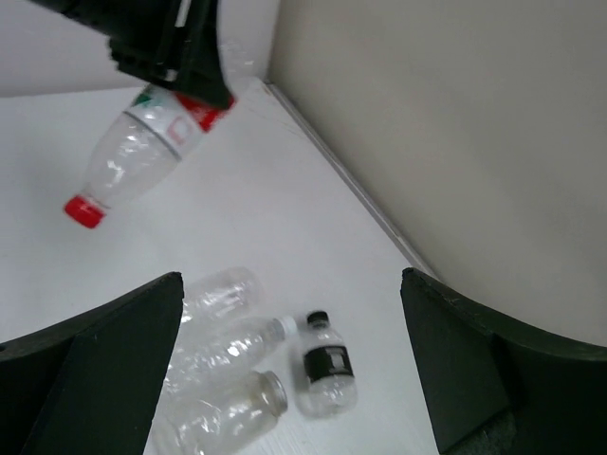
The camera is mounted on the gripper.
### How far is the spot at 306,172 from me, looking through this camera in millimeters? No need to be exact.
768

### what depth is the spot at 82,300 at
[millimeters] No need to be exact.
488

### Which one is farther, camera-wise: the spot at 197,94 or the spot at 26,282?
spot at 26,282

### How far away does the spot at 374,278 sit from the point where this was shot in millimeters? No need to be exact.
658

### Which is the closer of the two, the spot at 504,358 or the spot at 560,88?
spot at 504,358

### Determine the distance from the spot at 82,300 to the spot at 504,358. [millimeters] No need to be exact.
537

